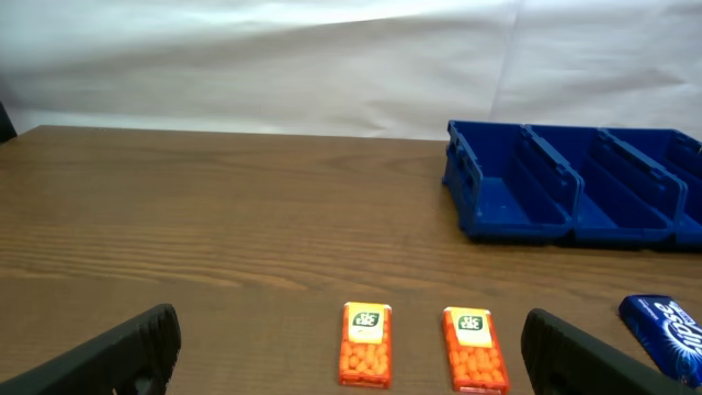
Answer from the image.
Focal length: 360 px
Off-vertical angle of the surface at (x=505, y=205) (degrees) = 89
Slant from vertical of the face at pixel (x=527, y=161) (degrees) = 1
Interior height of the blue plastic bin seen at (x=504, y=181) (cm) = 8.0
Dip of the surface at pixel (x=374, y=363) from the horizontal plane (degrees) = 7
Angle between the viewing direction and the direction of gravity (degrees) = 57
